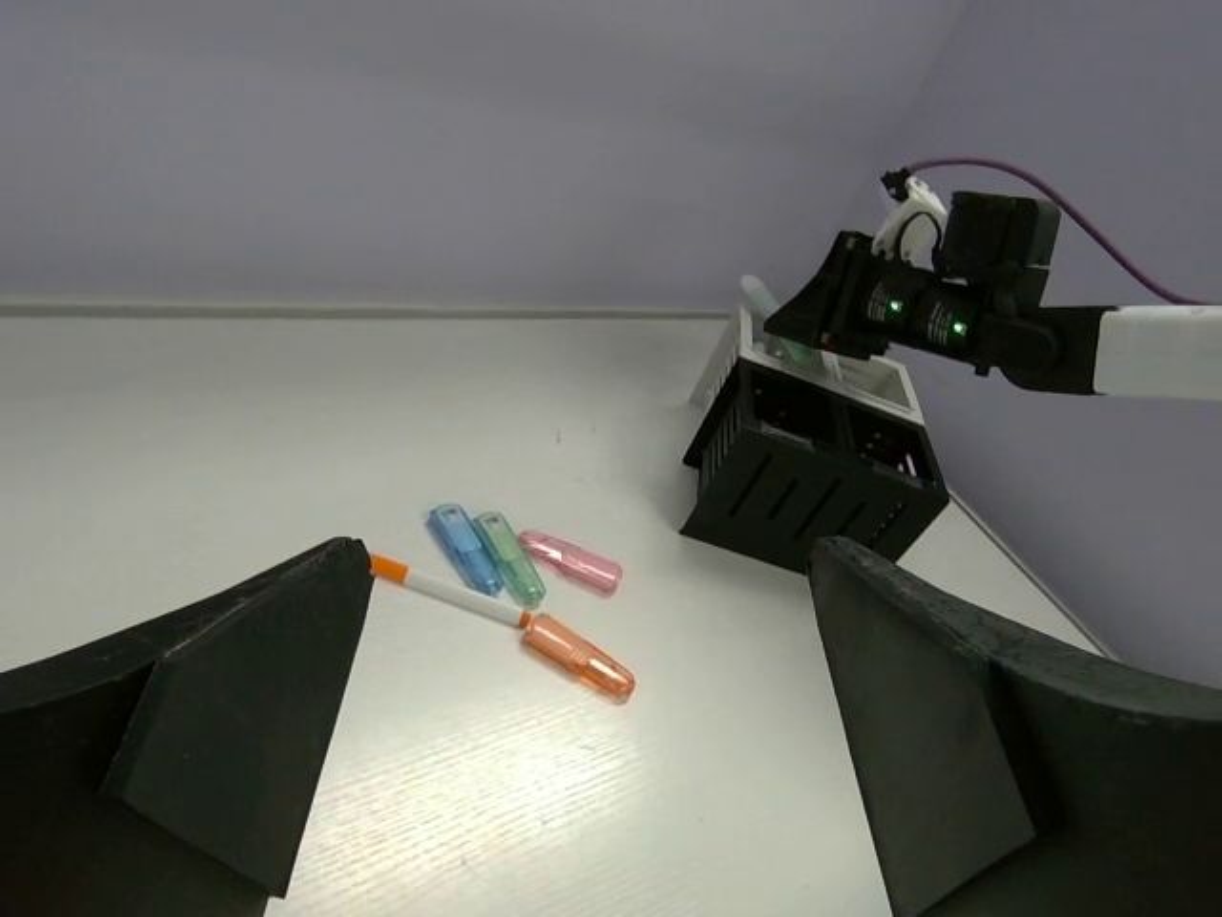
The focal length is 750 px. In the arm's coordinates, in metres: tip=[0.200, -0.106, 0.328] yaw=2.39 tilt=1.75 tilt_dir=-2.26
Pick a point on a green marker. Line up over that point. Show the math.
Green marker: pixel (510, 558)
Going straight down, the gripper lands: below the image
Offset right in the image ≈ 0.033 m
Offset up in the image ≈ 0.281 m
Image right, in the arm's axes = (cos(yaw), sin(yaw)) = (cos(2.39), sin(2.39)) = (-0.731, 0.683)
Image up, in the arm's axes = (-sin(yaw), cos(yaw)) = (-0.683, -0.731)
Move = offset right × image right + offset up × image up = 0.033 × (-0.731, 0.683) + 0.281 × (-0.683, -0.731) = (-0.216, -0.183) m
New position = tip + move = (0.200, -0.106) + (-0.216, -0.183) = (-0.016, -0.289) m
Length of the move = √((-0.216)² + (-0.183)²) = 0.283 m
Already lined up (within 0.02 m)? 0.283 ≥ 0.02, so no
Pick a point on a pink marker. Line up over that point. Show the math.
Pink marker: pixel (569, 562)
Going straight down, the gripper lands: below the image
Offset right in the image ≈ 0.079 m
Offset up in the image ≈ 0.293 m
Image right, in the arm's axes = (cos(yaw), sin(yaw)) = (cos(2.39), sin(2.39)) = (-0.731, 0.683)
Image up, in the arm's axes = (-sin(yaw), cos(yaw)) = (-0.683, -0.731)
Move = offset right × image right + offset up × image up = 0.079 × (-0.731, 0.683) + 0.293 × (-0.683, -0.731) = (-0.258, -0.160) m
New position = tip + move = (0.200, -0.106) + (-0.258, -0.160) = (-0.058, -0.266) m
Length of the move = √((-0.258)² + (-0.160)²) = 0.304 m
Already lined up (within 0.02 m)? 0.304 ≥ 0.02, so no
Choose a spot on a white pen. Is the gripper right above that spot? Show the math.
White pen: pixel (449, 595)
Going straight down, the gripper lands: below the image
Offset right in the image ≈ -0.005 m
Offset up in the image ≈ 0.240 m
Image right, in the arm's axes = (cos(yaw), sin(yaw)) = (cos(2.39), sin(2.39)) = (-0.731, 0.683)
Image up, in the arm's axes = (-sin(yaw), cos(yaw)) = (-0.683, -0.731)
Move = offset right × image right + offset up × image up = -0.005 × (-0.731, 0.683) + 0.240 × (-0.683, -0.731) = (-0.160, -0.179) m
New position = tip + move = (0.200, -0.106) + (-0.160, -0.179) = (0.040, -0.285) m
Length of the move = √((-0.160)² + (-0.179)²) = 0.240 m
Lined up (within 0.02 m)? 0.240 ≥ 0.02, so no
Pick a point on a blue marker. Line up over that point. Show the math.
Blue marker: pixel (455, 547)
Going straight down, the gripper lands: below the image
Offset right in the image ≈ -0.009 m
Offset up in the image ≈ 0.282 m
Image right, in the arm's axes = (cos(yaw), sin(yaw)) = (cos(2.39), sin(2.39)) = (-0.731, 0.683)
Image up, in the arm's axes = (-sin(yaw), cos(yaw)) = (-0.683, -0.731)
Move = offset right × image right + offset up × image up = -0.009 × (-0.731, 0.683) + 0.282 × (-0.683, -0.731) = (-0.186, -0.212) m
New position = tip + move = (0.200, -0.106) + (-0.186, -0.212) = (0.014, -0.318) m
Length of the move = √((-0.186)² + (-0.212)²) = 0.282 m
Already lined up (within 0.02 m)? 0.282 ≥ 0.02, so no
